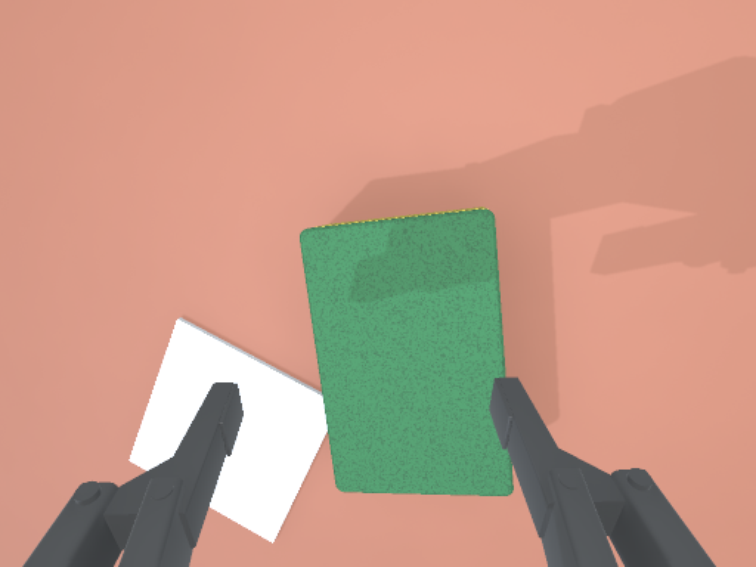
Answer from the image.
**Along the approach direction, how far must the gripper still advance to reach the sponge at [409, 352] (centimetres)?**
3.2 cm.

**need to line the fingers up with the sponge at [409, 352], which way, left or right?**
Right.

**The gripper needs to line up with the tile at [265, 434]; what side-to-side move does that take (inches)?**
Left by 2.0 in.

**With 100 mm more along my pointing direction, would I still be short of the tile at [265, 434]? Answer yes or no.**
No.

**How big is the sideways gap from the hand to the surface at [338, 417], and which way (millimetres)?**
Left by 11 mm.

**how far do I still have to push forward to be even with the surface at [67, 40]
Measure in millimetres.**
132 mm.

